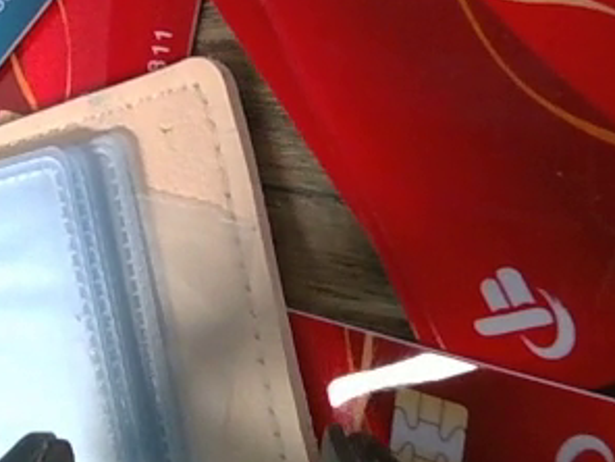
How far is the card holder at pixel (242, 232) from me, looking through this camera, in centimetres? 9.8 centimetres
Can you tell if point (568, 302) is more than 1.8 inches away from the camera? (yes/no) Yes
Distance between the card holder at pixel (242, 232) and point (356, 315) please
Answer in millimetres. 17 millimetres
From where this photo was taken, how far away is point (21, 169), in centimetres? 10.2 centimetres
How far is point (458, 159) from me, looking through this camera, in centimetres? 9.1 centimetres
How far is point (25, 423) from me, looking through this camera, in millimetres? 107 millimetres
